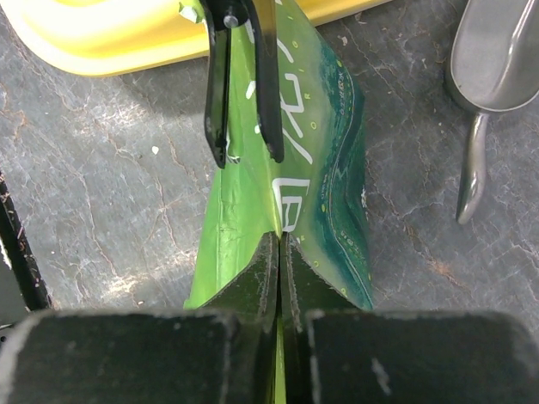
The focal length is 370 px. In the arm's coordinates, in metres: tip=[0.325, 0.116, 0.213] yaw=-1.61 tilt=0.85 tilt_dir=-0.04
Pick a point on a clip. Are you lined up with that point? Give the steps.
Clip: at (239, 9)
Spot straight below the gripper: (280, 209)
Gap right in the picture ≈ -0.011 m
Gap up in the picture ≈ 0.074 m
Picture right, in the arm's axes = (cos(yaw), sin(yaw)) = (cos(-1.61), sin(-1.61)) = (-0.039, -0.999)
Picture up, in the arm's axes = (-sin(yaw), cos(yaw)) = (0.999, -0.039)
Move = gap right * picture right + gap up * picture up = -0.011 * (-0.039, -0.999) + 0.074 * (0.999, -0.039) = (0.074, 0.008) m
Goal = tip + move = (0.325, 0.116) + (0.074, 0.008) = (0.399, 0.124) m
Distance to move = sqrt(0.074^2 + 0.008^2) = 0.074 m
Lined up (within 0.02 m)? 0.074 >= 0.02, so no
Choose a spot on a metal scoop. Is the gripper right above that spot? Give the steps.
Metal scoop: at (499, 53)
Spot straight below the gripper: (280, 209)
Gap right in the picture ≈ 0.201 m
Gap up in the picture ≈ 0.142 m
Picture right, in the arm's axes = (cos(yaw), sin(yaw)) = (cos(-1.61), sin(-1.61)) = (-0.039, -0.999)
Picture up, in the arm's axes = (-sin(yaw), cos(yaw)) = (0.999, -0.039)
Move = gap right * picture right + gap up * picture up = 0.201 * (-0.039, -0.999) + 0.142 * (0.999, -0.039) = (0.134, -0.206) m
Goal = tip + move = (0.325, 0.116) + (0.134, -0.206) = (0.459, -0.090) m
Distance to move = sqrt(0.134^2 + (-0.206)^2) = 0.246 m
Lined up (within 0.02 m)? 0.246 >= 0.02, so no
